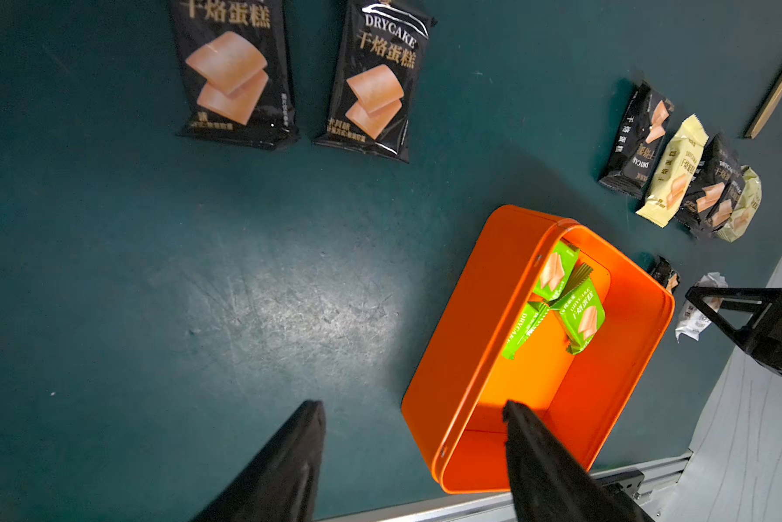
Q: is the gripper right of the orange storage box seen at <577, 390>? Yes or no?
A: No.
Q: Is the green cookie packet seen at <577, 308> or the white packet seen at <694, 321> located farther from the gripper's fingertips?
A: The white packet.
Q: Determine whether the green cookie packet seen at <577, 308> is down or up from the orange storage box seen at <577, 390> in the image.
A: Up.
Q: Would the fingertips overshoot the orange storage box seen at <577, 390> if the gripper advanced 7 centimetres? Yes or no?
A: No.
